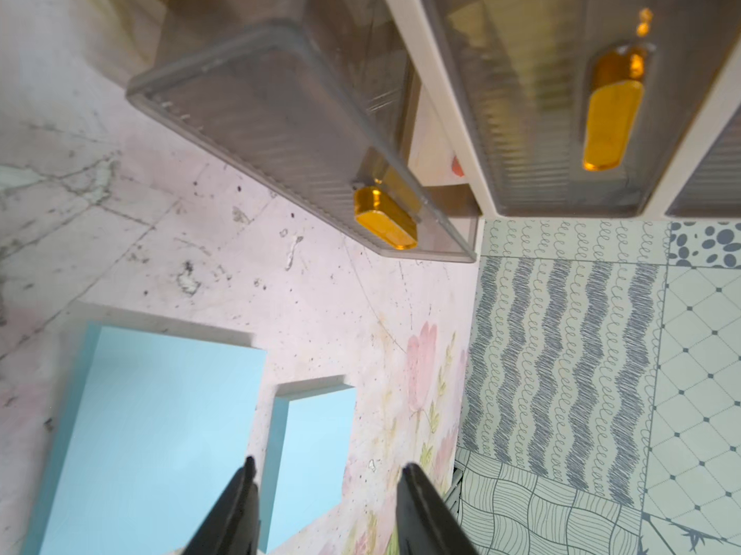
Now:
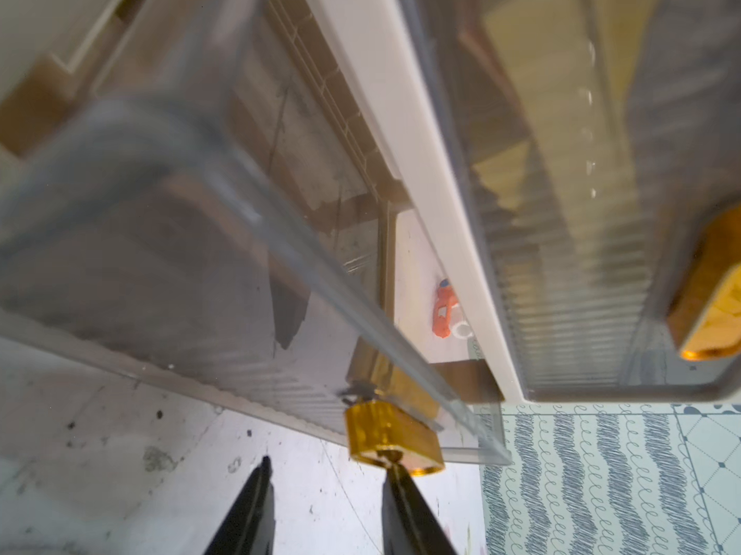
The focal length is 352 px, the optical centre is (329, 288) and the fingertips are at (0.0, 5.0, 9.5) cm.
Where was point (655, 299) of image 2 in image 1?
[576, 123]
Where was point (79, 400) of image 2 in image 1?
[197, 169]
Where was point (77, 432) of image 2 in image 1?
[198, 188]
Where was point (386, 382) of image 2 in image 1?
[382, 175]
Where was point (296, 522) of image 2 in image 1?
[321, 281]
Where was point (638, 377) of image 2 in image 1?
[580, 197]
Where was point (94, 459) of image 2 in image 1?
[208, 206]
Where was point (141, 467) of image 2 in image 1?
[231, 217]
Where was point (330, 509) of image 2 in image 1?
[345, 281]
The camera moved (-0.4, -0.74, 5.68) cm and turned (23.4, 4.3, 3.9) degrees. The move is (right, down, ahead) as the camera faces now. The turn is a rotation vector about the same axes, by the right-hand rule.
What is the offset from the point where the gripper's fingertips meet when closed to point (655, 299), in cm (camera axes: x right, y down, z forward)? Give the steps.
Match in image 1: (576, 123)
Lens distortion: small
Without the rotation = (576, 123) rotated by (-23.4, -4.3, -3.9) degrees = (511, 268)
Parallax in x = 511 - 655 = -144 px
Pixels from centre = 511 - 329 = 182 px
Depth = (focal length · move right - pixels from centre · move ahead) / parallax = (352 · (-0.4) - 182 · 5.68) / (-144) = (-140.8 - 1033.76) / (-144) = -1174.56 / (-144) = 8.2 cm
Right of the camera = (x - centre x) · depth / focal length = (655 - 329) · 8.2 / 352 = 7.6 cm
Down from the camera = (y - centre y) · depth / focal length = (299 - 288) · 8.2 / 352 = 0.3 cm
Offset = (right, down, depth) - fingertips = (7.6, 0.3, 8.2) - (0.0, 5.0, 9.5) = (7.6, -4.7, -1.3) cm
If I closed now, would that point be between the fingertips? no
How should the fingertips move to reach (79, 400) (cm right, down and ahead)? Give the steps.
Match in image 1: (197, 169)
Lens distortion: small
Without the rotation = (197, 169) rotated by (-23.4, -4.3, -3.9) degrees = (170, 326)
Parallax in x = 170 - 79 = 91 px
Pixels from centre = 170 - 329 = -159 px
Depth = (focal length · move right - pixels from centre · move ahead) / parallax = (352 · (-0.4) - (-159) · 5.68) / 91 = (-140.8 - (-903.12)) / 91 = 762.32 / 91 = 8.4 cm
Right of the camera ≈ -5.9 cm
Down from the camera ≈ 2.5 cm
Offset = (right, down, depth) - fingertips = (-5.9, 2.5, 8.4) - (0.0, 5.0, 9.5) = (-5.9, -2.5, -1.1) cm
If I closed now, would that point be between the fingertips? no
